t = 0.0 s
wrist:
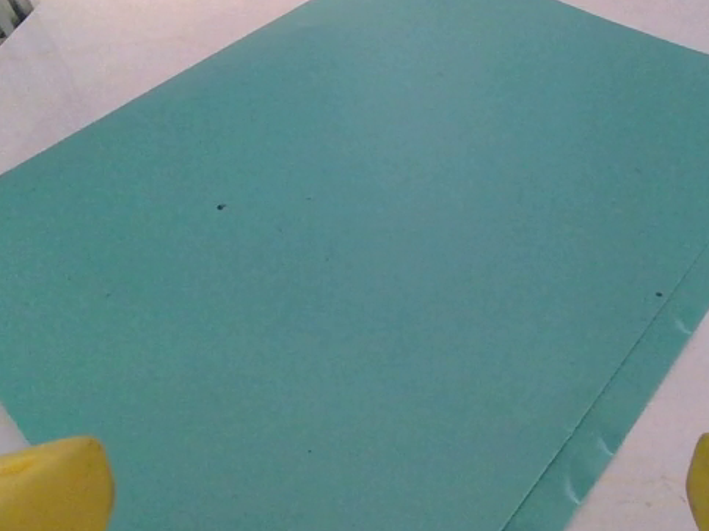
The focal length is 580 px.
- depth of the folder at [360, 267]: 21 cm
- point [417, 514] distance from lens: 15 cm
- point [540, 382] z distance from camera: 17 cm
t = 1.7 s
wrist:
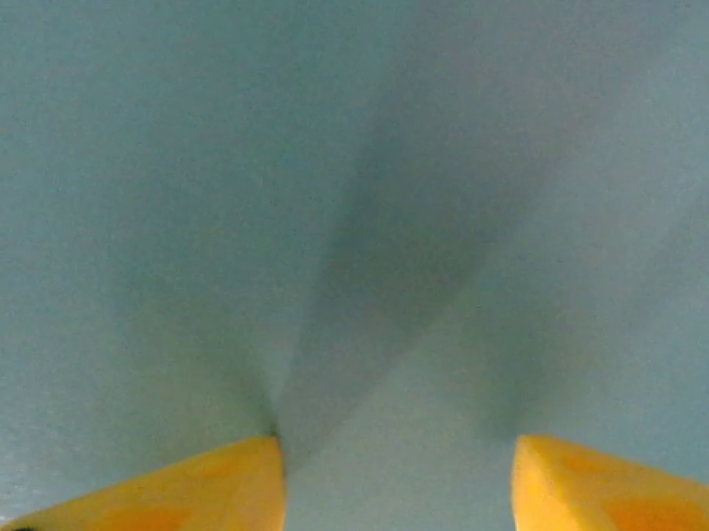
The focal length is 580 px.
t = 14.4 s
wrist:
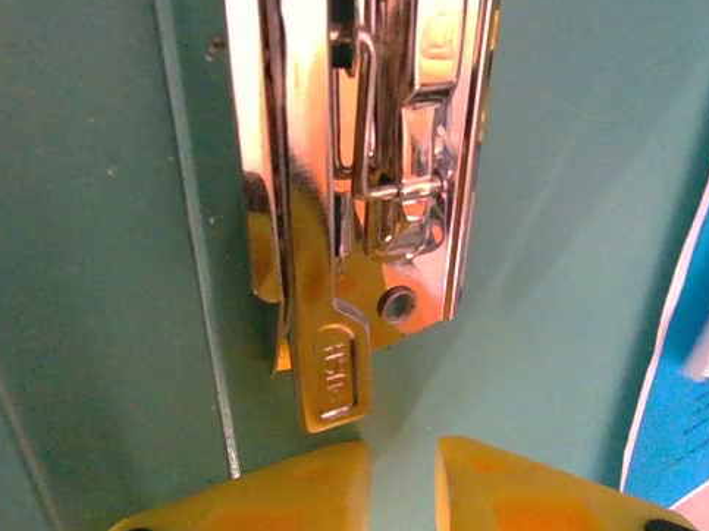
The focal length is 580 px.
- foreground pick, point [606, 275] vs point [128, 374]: Point [128, 374]
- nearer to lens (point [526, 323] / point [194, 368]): Point [194, 368]
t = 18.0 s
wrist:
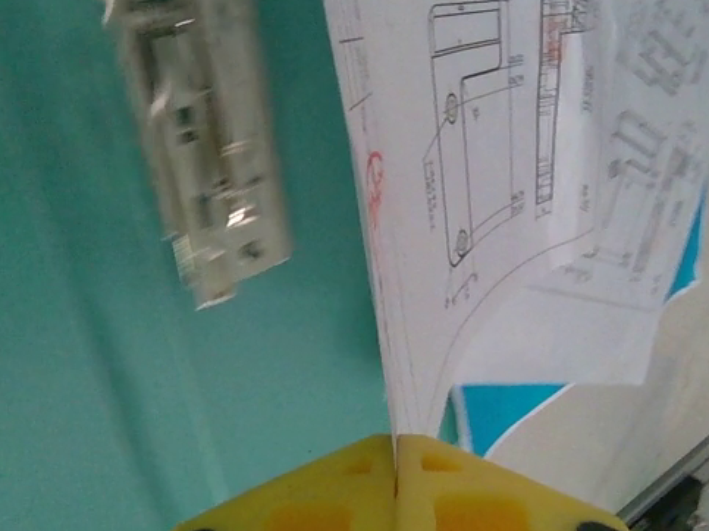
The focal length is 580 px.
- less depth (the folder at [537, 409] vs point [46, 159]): Point [46, 159]
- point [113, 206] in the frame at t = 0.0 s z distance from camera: 25 cm
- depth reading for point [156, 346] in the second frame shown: 9 cm
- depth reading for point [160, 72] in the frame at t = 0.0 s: 33 cm
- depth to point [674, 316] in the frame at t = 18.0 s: 33 cm
